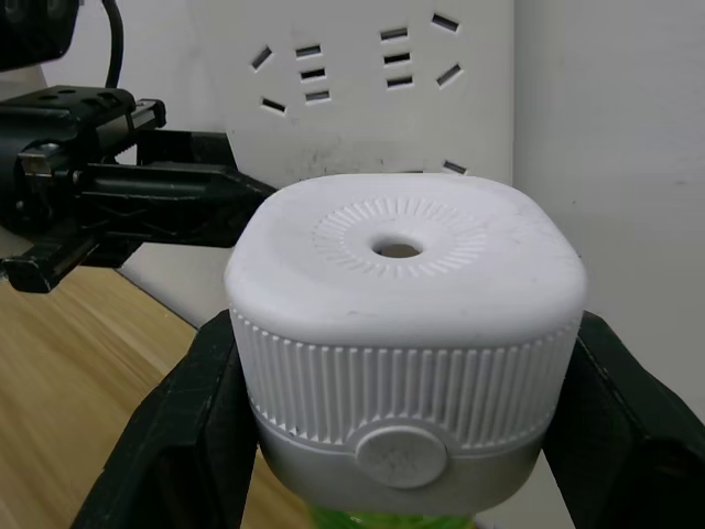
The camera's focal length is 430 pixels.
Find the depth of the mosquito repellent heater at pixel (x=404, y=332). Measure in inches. 2.2 in
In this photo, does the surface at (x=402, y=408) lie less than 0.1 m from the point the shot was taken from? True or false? true
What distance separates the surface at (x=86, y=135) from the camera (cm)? 13.0 cm
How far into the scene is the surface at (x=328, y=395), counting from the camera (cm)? 6.1 cm
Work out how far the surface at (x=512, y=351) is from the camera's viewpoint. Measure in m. 0.058 m
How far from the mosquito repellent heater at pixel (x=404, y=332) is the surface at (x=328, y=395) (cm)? 1.5 cm
